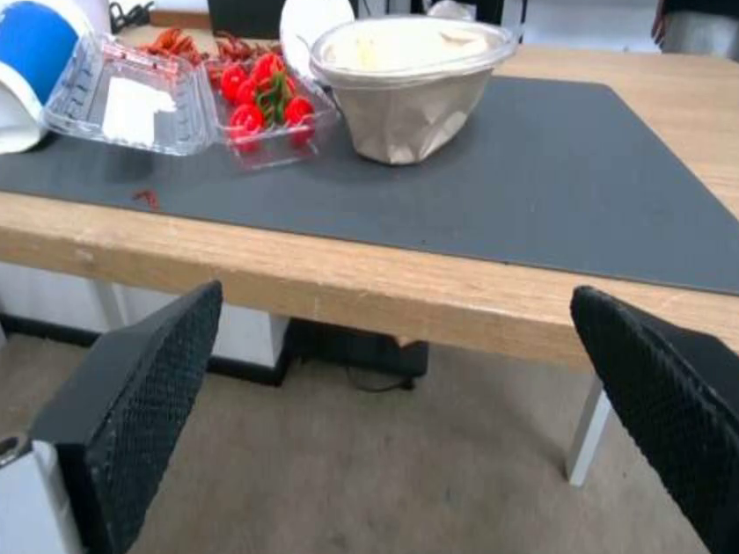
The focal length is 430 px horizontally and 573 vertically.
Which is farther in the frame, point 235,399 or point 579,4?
point 579,4

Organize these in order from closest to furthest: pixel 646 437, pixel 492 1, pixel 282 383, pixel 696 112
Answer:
pixel 646 437 < pixel 696 112 < pixel 282 383 < pixel 492 1

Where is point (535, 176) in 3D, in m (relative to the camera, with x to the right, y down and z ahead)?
(0.123, -0.056, 0.321)

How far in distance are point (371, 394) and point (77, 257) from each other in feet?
3.27

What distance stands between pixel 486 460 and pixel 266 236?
3.133ft

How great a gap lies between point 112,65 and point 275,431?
32.93 inches

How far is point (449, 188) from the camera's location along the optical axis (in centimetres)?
30.5

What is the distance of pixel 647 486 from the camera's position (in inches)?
40.51

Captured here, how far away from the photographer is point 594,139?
37.7cm

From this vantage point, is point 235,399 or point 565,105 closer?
point 565,105

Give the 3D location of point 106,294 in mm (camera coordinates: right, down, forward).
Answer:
(-688, 34, 1088)

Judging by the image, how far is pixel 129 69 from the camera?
1.332ft

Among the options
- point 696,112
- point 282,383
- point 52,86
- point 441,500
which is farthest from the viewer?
point 282,383

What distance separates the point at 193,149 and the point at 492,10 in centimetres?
260.2

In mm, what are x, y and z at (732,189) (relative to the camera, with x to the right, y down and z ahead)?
(254, -46, 304)

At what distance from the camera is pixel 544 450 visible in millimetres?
1096

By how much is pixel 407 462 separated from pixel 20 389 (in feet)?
3.54

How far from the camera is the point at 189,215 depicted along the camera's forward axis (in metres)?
0.28

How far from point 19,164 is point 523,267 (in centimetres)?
38.2

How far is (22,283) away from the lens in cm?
123.2

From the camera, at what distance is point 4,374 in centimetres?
119.7

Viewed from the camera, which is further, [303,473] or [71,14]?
[303,473]

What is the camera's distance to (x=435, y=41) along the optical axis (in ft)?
1.37
